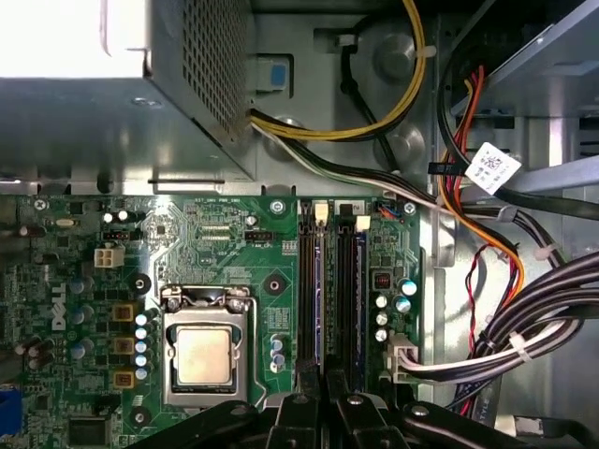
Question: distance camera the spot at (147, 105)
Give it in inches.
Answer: Depth: 3.1 inches.

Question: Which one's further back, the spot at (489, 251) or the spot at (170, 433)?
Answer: The spot at (489, 251), it's more distant.

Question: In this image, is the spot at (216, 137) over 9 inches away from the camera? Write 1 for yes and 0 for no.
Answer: 0

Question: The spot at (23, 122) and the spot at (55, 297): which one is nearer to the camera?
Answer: The spot at (23, 122).

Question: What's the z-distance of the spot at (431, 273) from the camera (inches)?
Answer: Roughly 8.4 inches.

